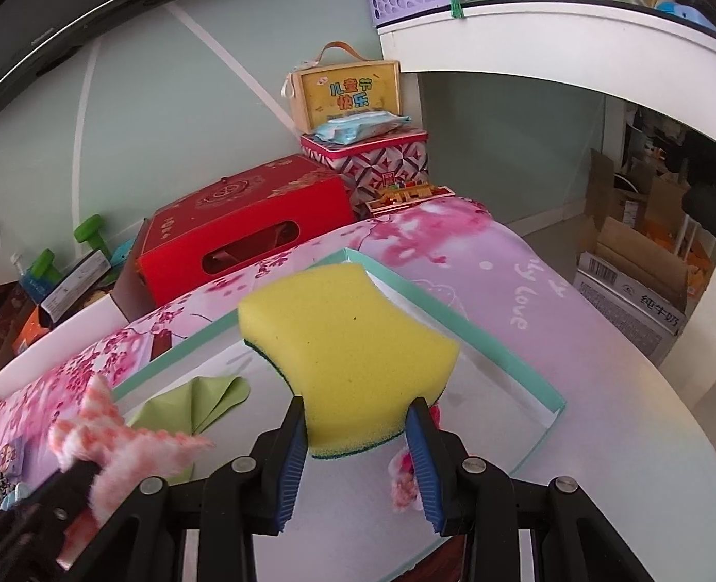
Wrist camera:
The point at (x=141, y=240) and the point at (x=314, y=429): distance?
Options: 0.56 m | 0.39 m
Answer: 0.56 m
What's the depth of the point at (x=141, y=240) in this frame?
Options: 0.48 m | 0.31 m
Answer: 0.48 m
Camera distance of the point at (x=419, y=83)?
Options: 0.56 m | 0.91 m
Answer: 0.56 m
Compute the depth of the point at (x=218, y=151) in camera coordinates.
Options: 0.58 m | 1.15 m | 2.27 m | 4.50 m
Answer: 0.58 m
Compute the depth of the point at (x=586, y=402) in camera coordinates.
Options: 0.59 m | 0.17 m | 0.09 m | 0.32 m
Answer: 0.17 m
Calculate the distance from the point at (x=218, y=151) to the point at (x=493, y=325).
Options: 0.06 m | 0.62 m | 0.28 m | 0.13 m
Answer: 0.62 m
Between the point at (x=586, y=402) and the point at (x=419, y=83), what's the distance?
Options: 0.30 m | 0.65 m | 0.14 m
Answer: 0.65 m
